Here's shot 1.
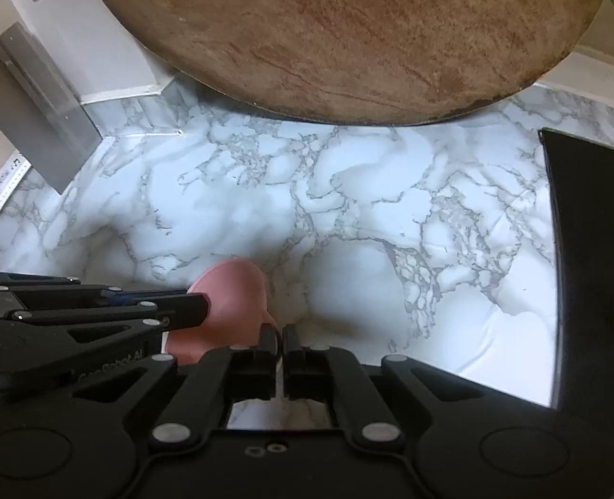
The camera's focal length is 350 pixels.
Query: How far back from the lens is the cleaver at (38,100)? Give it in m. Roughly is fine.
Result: 0.27
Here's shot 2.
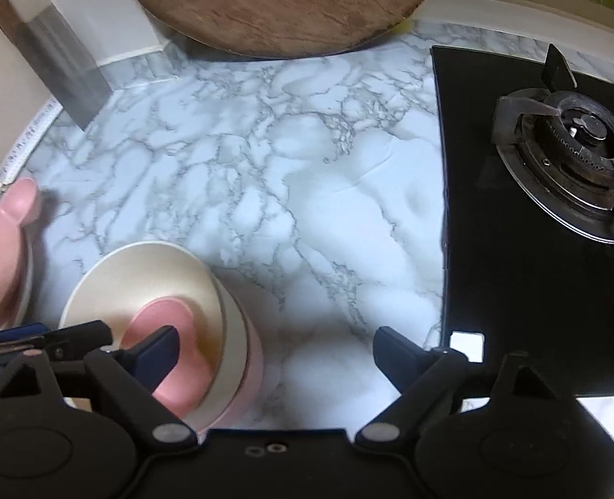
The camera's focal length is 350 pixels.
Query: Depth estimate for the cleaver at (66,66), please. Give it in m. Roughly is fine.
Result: 0.37
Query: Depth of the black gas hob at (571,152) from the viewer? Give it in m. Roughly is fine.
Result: 0.23
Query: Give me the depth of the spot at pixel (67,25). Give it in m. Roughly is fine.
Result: 0.34
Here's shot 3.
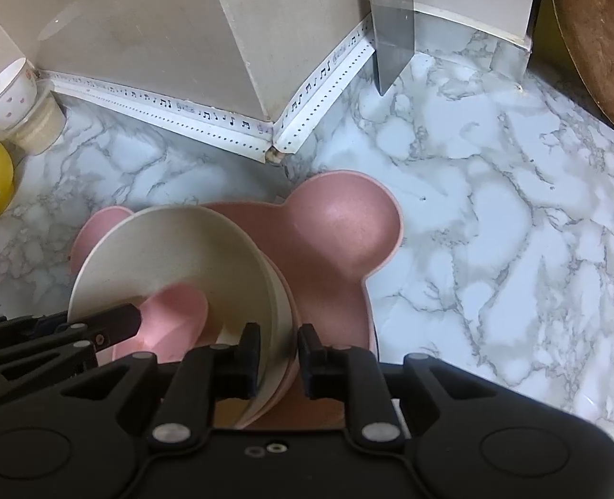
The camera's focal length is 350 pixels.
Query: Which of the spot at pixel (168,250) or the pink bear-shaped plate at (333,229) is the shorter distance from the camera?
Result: spot at pixel (168,250)
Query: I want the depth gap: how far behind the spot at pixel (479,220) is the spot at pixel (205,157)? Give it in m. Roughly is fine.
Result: 0.04
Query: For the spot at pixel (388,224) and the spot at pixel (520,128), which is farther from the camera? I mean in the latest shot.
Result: spot at pixel (520,128)
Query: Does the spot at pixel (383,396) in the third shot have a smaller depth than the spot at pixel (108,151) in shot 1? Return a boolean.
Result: True
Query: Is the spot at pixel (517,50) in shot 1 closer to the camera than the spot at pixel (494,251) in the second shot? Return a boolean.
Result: True
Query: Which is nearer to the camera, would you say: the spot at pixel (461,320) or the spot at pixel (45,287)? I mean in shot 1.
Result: spot at pixel (45,287)
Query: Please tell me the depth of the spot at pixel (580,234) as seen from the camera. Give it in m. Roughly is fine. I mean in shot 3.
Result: 0.24
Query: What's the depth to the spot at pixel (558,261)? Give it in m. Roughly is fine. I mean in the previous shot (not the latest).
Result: 0.23
